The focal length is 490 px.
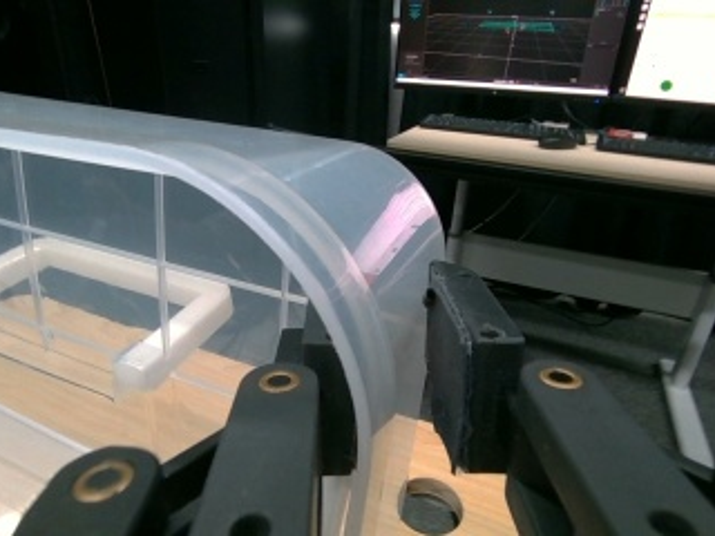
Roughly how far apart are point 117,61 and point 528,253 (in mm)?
1354

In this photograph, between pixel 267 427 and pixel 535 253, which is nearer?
pixel 267 427

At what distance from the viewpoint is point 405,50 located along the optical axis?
1518mm

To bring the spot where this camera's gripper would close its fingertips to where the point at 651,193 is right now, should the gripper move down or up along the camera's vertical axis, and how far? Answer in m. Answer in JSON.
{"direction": "up", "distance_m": 0.158}

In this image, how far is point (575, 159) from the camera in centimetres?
109.8

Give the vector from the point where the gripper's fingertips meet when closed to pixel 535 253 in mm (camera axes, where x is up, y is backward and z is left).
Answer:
(54, -1492, -577)

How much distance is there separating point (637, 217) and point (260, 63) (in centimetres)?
141.1

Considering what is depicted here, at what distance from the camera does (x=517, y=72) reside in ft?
4.627

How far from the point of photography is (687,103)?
1.272 metres

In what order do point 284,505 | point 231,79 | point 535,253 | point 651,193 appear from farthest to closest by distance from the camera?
point 535,253 > point 231,79 > point 651,193 > point 284,505

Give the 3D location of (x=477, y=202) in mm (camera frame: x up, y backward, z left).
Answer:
(243, -1795, -440)

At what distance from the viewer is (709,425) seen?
4.686ft

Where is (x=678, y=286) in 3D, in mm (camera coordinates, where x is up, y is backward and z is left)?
(-58, -1490, -982)

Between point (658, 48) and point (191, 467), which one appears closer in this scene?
point (191, 467)

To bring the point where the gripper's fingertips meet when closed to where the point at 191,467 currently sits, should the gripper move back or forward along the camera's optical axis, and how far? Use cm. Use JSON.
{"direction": "back", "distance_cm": 4.9}

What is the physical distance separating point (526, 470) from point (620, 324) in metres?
2.084

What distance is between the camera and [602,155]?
1143 mm

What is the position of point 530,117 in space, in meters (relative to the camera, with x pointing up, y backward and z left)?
(0.475, -1.530, -0.545)

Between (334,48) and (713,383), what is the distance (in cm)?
183.0

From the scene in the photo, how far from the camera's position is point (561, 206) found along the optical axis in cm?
180.4

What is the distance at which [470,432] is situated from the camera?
0.254 feet

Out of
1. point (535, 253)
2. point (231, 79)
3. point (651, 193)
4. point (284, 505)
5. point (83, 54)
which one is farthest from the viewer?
point (535, 253)

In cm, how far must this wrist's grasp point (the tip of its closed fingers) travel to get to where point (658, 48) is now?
147.4

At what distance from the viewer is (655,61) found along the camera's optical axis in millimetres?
1253

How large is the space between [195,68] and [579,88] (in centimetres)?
110.5

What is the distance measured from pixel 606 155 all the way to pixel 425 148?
427 mm

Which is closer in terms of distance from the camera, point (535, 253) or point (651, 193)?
point (651, 193)
